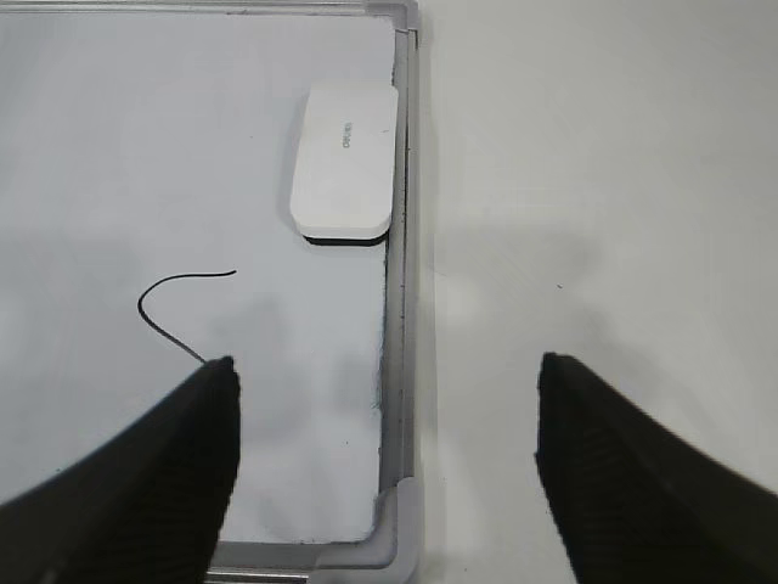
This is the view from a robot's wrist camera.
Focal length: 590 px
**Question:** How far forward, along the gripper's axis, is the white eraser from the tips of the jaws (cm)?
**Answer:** Approx. 26 cm

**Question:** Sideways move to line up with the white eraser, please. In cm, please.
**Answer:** Left by 2 cm

